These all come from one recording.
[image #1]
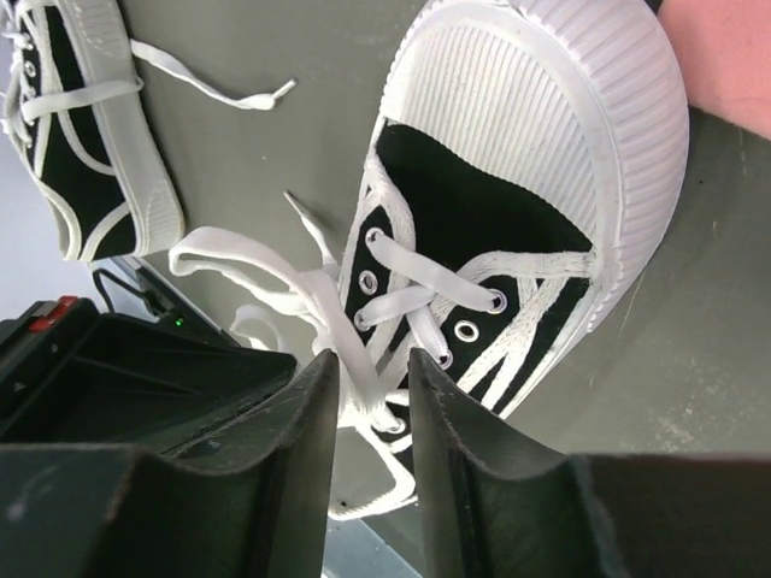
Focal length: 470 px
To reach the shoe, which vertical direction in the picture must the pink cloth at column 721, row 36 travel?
down
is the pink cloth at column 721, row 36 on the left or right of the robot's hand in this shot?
right
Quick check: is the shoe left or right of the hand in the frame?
right
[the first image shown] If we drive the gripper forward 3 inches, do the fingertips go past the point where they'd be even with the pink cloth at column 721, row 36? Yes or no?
yes
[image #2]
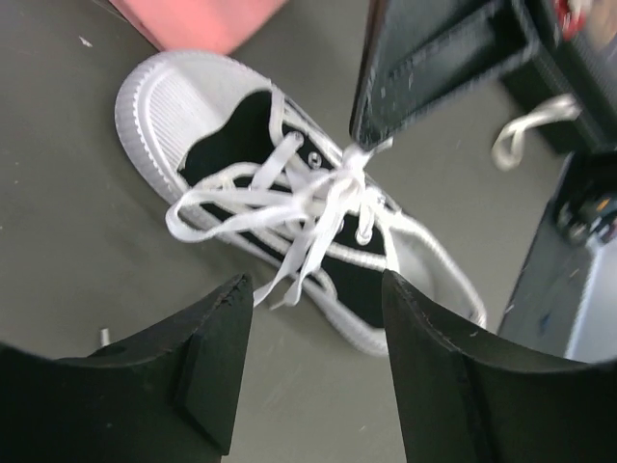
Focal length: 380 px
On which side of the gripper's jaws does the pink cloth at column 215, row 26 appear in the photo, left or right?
left
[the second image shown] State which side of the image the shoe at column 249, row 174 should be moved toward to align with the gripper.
right
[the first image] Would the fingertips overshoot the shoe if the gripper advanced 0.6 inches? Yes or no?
no
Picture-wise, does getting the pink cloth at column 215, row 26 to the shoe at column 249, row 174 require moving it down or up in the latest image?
down
